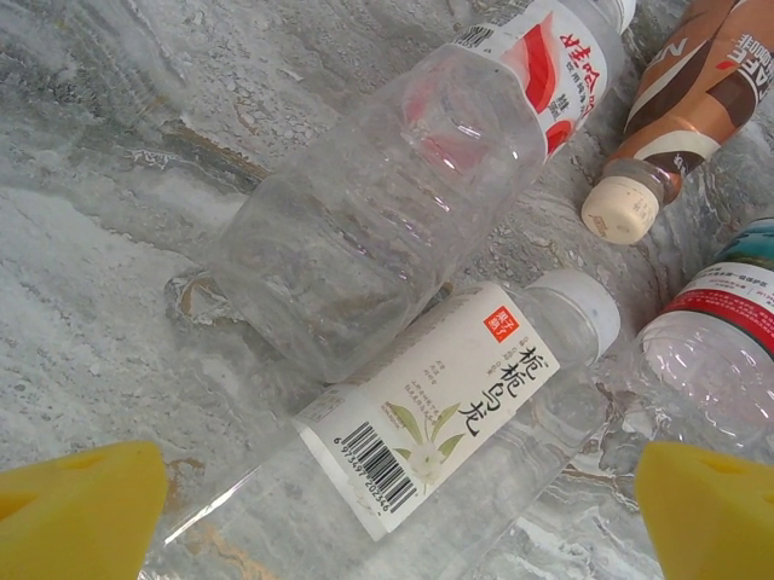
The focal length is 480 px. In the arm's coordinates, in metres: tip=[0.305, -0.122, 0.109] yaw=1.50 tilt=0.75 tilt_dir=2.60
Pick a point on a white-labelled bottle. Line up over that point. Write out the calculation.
White-labelled bottle: pixel (286, 518)
Spot straight below the gripper: (337, 446)
Gap right in the image: about -0.005 m
Gap up in the image: about -0.030 m
Image right, in the arm's axes = (cos(yaw), sin(yaw)) = (cos(1.50), sin(1.50)) = (0.071, 0.997)
Image up, in the arm's axes = (-sin(yaw), cos(yaw)) = (-0.997, 0.071)
Move = gap right * image right + gap up * image up = -0.005 * (0.071, 0.997) + (-0.030) * (-0.997, 0.071) = (0.030, -0.007) m
New position = tip + move = (0.305, -0.122) + (0.030, -0.007) = (0.335, -0.129) m
Distance to move = sqrt(0.030^2 + (-0.007)^2) = 0.031 m
Lined up before the move (within 0.02 m)? 0.031 >= 0.02, so no
